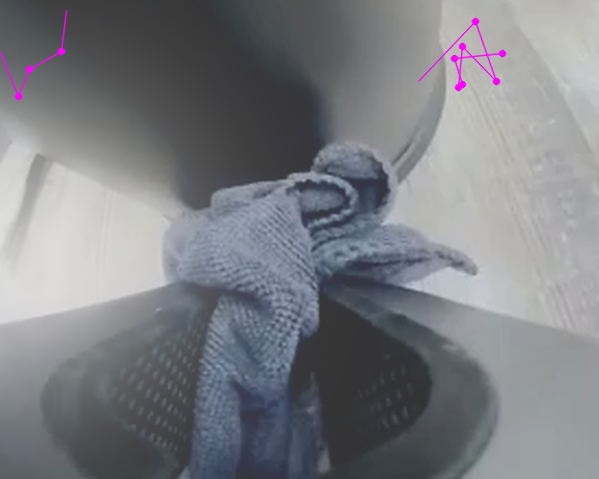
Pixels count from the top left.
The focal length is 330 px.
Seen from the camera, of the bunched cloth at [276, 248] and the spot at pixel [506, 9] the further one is the spot at pixel [506, 9].
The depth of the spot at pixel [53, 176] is 24.5 cm.
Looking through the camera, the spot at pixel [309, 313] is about 9.5 cm away.
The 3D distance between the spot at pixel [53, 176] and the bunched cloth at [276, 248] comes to 26.1 cm.
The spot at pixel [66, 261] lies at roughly 21.9 cm from the camera.
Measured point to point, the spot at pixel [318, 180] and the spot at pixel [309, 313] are 4.0 cm apart.
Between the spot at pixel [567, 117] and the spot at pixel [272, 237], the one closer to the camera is the spot at pixel [272, 237].
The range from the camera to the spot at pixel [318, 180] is 10.4 cm.
